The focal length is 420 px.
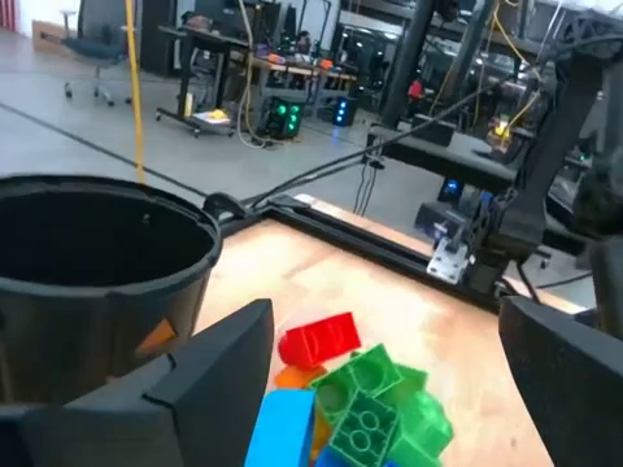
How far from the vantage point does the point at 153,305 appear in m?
0.259

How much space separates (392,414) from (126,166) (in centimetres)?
325.8

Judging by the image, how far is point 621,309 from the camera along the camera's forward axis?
30.5 centimetres

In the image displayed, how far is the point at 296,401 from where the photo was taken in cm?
27.6

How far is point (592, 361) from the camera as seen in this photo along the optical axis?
0.068 m

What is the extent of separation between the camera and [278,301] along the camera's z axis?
509 millimetres

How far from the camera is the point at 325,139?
5219mm

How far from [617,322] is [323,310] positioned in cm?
30.5

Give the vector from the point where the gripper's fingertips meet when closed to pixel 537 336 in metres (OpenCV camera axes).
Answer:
(0.029, 0.002, -0.024)

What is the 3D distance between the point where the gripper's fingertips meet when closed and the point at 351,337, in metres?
0.231

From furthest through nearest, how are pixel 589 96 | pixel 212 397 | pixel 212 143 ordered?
pixel 212 143, pixel 589 96, pixel 212 397

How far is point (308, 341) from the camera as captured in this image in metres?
0.312

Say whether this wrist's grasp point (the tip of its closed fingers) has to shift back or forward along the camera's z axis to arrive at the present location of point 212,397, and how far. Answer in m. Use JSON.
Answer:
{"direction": "back", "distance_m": 0.037}

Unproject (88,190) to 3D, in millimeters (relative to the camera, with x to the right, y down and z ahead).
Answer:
(-186, -37, 369)

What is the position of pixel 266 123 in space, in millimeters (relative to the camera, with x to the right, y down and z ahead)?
(-483, -1214, 4724)

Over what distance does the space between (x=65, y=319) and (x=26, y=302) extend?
20 mm

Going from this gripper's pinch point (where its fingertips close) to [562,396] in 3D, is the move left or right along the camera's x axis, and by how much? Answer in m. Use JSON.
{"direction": "right", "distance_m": 0.029}

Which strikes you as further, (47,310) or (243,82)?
(243,82)

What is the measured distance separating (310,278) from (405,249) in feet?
0.688

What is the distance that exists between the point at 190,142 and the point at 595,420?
13.664 ft

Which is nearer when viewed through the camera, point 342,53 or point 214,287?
point 214,287

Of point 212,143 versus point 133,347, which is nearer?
point 133,347

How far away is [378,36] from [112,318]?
5.163 m

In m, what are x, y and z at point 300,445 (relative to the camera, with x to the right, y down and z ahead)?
(-0.006, 0.125, 0.247)

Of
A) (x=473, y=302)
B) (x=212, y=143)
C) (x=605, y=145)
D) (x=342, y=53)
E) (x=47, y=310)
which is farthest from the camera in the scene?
(x=342, y=53)

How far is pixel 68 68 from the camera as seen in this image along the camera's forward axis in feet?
17.882

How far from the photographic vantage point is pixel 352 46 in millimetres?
4909
